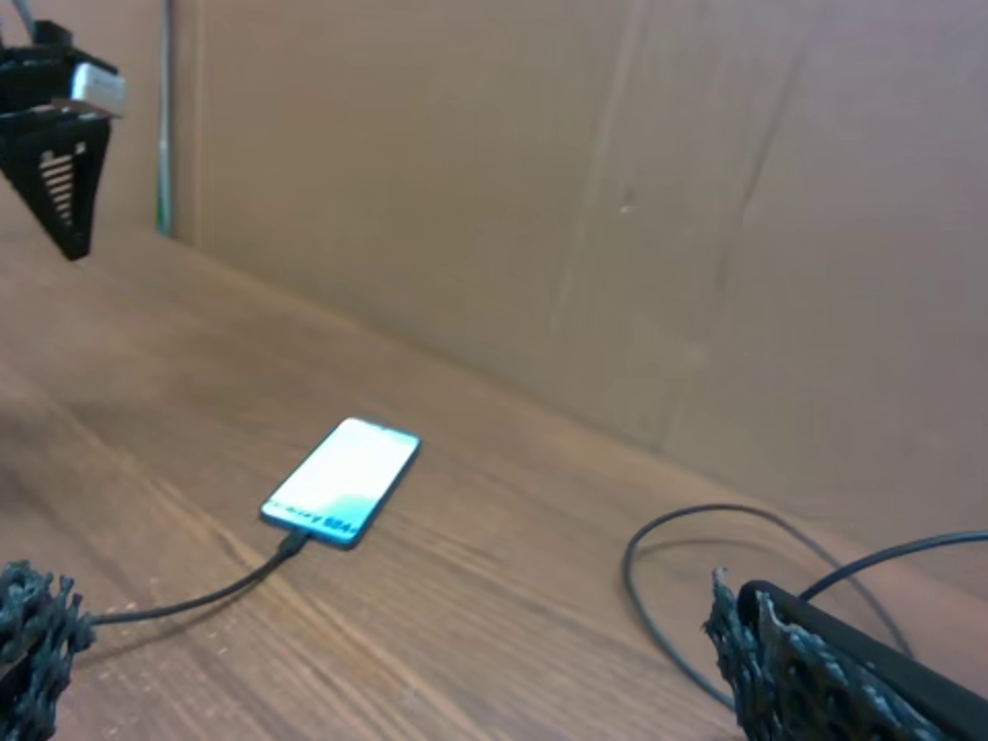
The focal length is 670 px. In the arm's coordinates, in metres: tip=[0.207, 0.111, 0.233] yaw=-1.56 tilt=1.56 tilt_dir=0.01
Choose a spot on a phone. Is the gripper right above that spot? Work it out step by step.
Phone: pixel (324, 503)
Where the gripper would land: below the image
Error right in the image ≈ -0.024 m
Error up in the image ≈ 0.334 m
Image right, in the arm's axes = (cos(yaw), sin(yaw)) = (cos(-1.56), sin(-1.56)) = (0.011, -1.000)
Image up, in the arm's axes = (-sin(yaw), cos(yaw)) = (1.000, 0.011)
Move = error right × image right + error up × image up = -0.024 × (0.011, -1.000) + 0.334 × (1.000, 0.011) = (0.334, 0.028) m
Goal = tip + move = (0.207, 0.111) + (0.334, 0.028) = (0.541, 0.139) m
Distance to move = √(0.334² + 0.028²) = 0.335 m
Lined up (within 0.02 m)? 0.335 ≥ 0.02, so no
